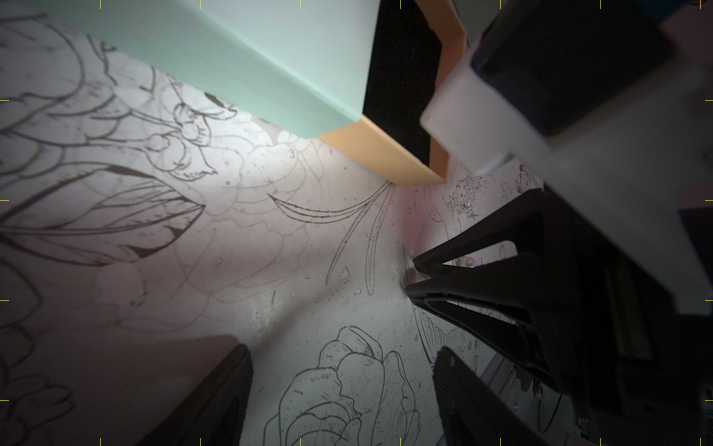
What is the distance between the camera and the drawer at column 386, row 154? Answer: Roughly 11.6 centimetres.
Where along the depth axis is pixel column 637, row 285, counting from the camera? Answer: Roughly 8.5 centimetres.
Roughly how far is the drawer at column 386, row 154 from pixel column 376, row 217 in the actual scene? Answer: Roughly 4.1 centimetres.
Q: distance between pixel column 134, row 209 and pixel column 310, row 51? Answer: Roughly 6.9 centimetres.
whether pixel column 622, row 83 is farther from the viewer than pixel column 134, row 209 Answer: No.
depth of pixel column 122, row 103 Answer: Roughly 7.4 centimetres.
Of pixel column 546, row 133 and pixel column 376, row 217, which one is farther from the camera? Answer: Pixel column 376, row 217.
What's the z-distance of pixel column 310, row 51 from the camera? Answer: Roughly 7.3 centimetres.
